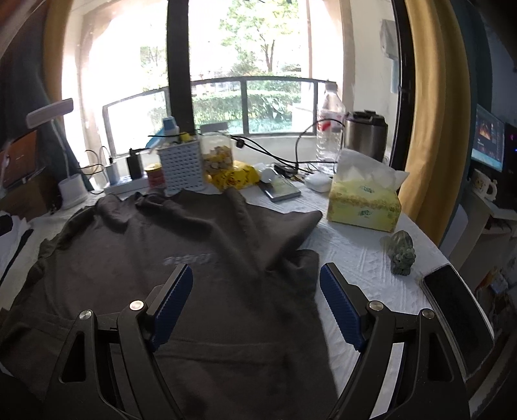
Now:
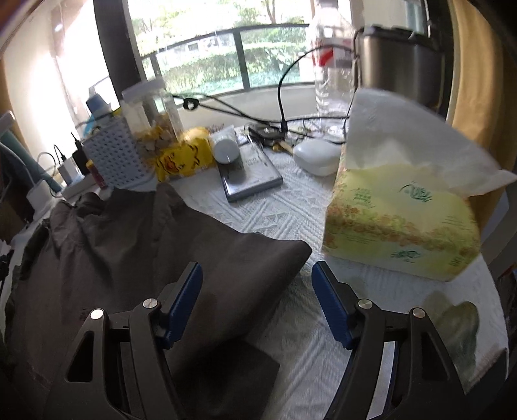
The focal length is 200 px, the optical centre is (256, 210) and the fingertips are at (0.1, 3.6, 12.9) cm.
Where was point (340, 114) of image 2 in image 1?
[331, 160]
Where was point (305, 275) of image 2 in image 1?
[320, 228]
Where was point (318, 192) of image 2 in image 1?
[320, 199]
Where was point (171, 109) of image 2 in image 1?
[230, 144]
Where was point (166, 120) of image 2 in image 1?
[229, 151]
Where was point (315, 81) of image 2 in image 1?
[316, 138]
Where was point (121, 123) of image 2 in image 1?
[196, 144]
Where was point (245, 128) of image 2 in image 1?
[271, 165]
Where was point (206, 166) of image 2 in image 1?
[252, 184]
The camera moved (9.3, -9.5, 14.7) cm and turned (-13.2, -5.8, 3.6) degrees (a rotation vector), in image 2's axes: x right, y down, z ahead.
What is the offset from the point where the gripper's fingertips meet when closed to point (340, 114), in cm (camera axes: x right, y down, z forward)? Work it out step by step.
Match in image 1: (331, 160)
Lens distortion: too large to triangulate
Depth by eye ≈ 25.2 cm
Right of the camera ≈ 12.5 cm
Down from the camera ≈ -14.2 cm
Offset = (right, down, depth) - fingertips = (12.5, -14.2, 25.2) - (0.1, 3.6, 12.9) = (12.4, -17.8, 12.3) cm
Is that point where the fingertips would close? no
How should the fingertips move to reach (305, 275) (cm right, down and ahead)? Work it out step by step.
Match in image 1: (320, 228)
Lens distortion: small
With the camera's turn undone = (320, 228) rotated by (13.2, 5.8, -3.6) degrees = (343, 177)
Shift in y = 177 - 275 = -98 px
Pixels from centre = 177 - 210 = -33 px
Depth = (focal length * move down - pixels from centre * move ahead) / shift = (200 * (-9.5) - (-33) * 14.7) / (-98) = (-1900 - (-485.1)) / (-98) = -1414.9 / (-98) = 14.4 cm
Right of the camera ≈ 3.8 cm
Down from the camera ≈ 5.0 cm
Offset = (right, down, depth) - fingertips = (3.8, 5.0, 14.4) - (0.1, 3.6, 12.9) = (3.7, 1.4, 1.5) cm
Is that point where the fingertips would close? maybe
